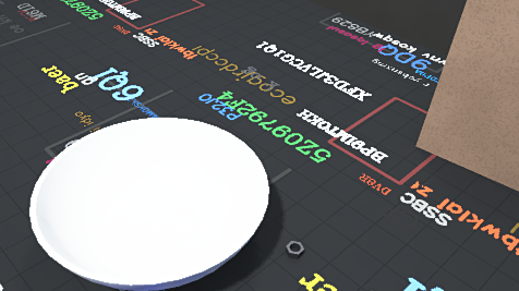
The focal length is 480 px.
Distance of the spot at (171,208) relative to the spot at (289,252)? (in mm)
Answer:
83
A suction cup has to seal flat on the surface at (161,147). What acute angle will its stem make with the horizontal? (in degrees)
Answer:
34
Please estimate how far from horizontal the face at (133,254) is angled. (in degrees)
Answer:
0
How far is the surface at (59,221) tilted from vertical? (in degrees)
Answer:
35
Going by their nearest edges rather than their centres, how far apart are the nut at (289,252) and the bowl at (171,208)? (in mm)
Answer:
28
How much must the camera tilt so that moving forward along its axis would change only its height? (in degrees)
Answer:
51
